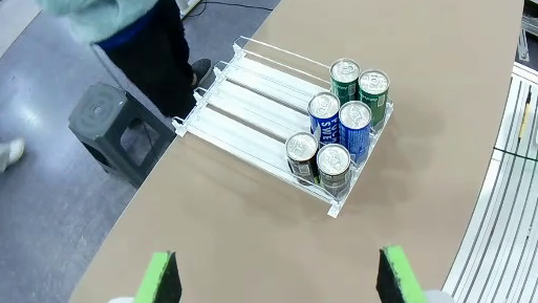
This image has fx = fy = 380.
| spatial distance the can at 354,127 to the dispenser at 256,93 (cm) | 29.0 |
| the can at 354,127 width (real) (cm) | 4.9 |
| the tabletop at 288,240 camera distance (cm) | 64.4 |
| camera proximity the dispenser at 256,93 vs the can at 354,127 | can |
